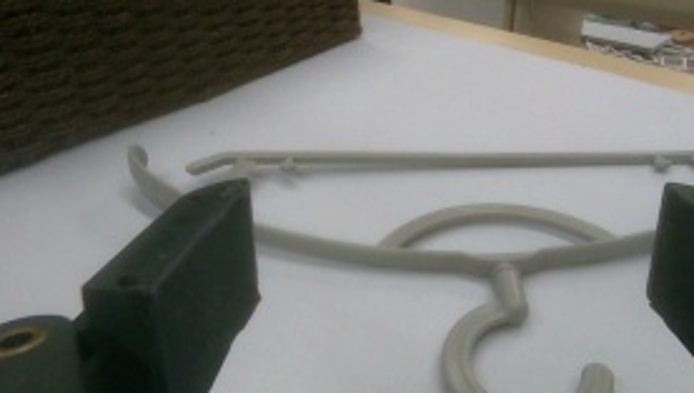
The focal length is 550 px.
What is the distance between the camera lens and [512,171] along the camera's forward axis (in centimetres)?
32.9

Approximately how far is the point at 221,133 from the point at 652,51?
216.6 centimetres

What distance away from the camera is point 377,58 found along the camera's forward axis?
490 mm

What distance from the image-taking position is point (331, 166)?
0.351 m

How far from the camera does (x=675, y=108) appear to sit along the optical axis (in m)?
0.377

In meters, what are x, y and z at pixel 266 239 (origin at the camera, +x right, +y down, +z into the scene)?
(-0.041, 0.022, 0.292)

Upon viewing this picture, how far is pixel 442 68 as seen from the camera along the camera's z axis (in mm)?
463

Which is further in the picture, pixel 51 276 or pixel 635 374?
pixel 51 276

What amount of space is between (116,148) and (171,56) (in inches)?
3.10

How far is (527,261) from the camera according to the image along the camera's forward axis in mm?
256

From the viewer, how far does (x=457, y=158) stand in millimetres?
337

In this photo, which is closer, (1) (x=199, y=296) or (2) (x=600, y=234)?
(1) (x=199, y=296)

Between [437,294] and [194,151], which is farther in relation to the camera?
[194,151]

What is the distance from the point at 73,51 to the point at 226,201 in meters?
0.335

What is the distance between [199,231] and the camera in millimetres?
79

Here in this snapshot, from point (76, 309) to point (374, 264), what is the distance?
0.140 metres

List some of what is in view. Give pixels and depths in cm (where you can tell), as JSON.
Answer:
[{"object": "hanger", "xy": [462, 161]}, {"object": "basket", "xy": [124, 23], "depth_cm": 38.0}]

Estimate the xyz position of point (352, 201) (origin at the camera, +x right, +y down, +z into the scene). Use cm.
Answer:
(0.4, 0.3, 31.7)
